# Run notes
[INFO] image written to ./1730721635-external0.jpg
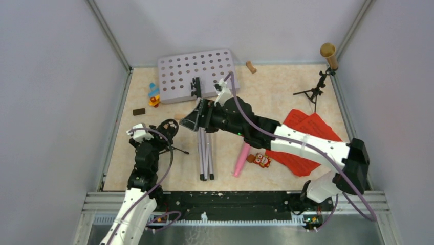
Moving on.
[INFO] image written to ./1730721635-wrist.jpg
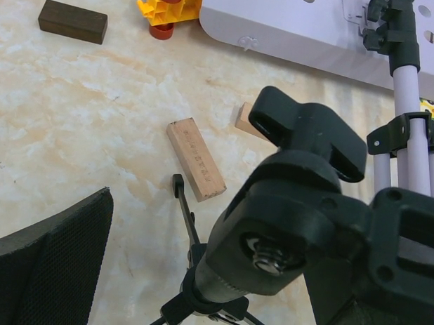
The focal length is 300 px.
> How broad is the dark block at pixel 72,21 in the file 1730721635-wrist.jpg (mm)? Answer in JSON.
{"value_mm": 31}
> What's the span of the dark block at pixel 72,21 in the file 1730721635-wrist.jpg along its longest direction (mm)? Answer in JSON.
{"value_mm": 62}
